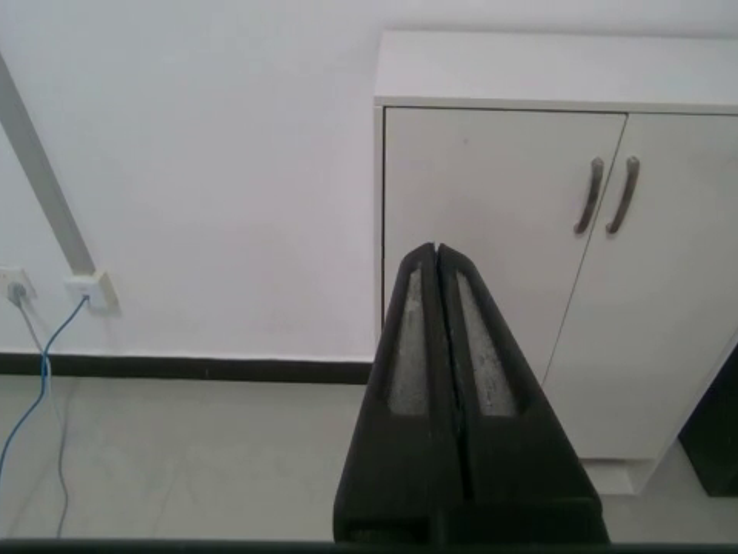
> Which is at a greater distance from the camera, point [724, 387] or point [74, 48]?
point [724, 387]
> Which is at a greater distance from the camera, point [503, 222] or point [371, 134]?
point [371, 134]
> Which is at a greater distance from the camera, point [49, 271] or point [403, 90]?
point [49, 271]
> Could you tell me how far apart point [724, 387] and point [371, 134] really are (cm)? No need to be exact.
77 centimeters
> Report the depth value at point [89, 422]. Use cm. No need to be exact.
111 centimeters
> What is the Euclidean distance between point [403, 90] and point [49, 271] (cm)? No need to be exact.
85 centimeters
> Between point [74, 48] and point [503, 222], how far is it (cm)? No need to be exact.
65 centimeters
